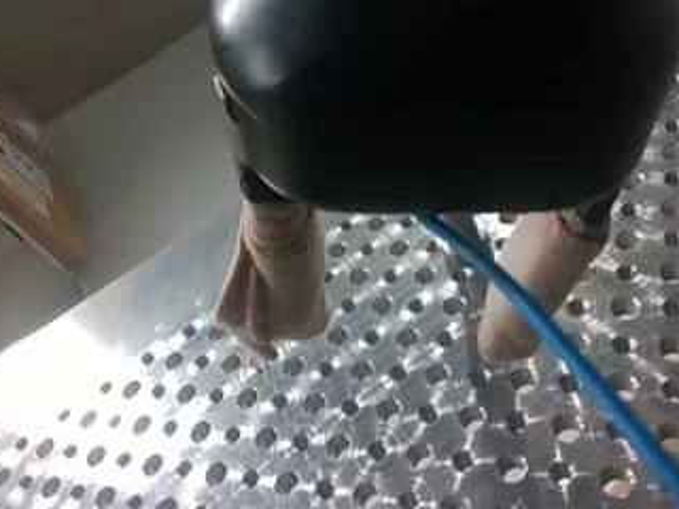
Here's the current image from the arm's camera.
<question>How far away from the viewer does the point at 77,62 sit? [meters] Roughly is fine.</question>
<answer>2.19 m.</answer>
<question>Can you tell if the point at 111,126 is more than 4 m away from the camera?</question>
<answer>No.</answer>
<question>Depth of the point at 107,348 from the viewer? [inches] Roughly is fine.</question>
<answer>11 in.</answer>
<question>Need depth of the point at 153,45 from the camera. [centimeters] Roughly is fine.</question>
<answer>226 cm.</answer>
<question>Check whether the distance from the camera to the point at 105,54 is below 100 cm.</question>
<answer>No.</answer>
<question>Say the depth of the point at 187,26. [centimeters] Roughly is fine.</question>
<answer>228 cm.</answer>
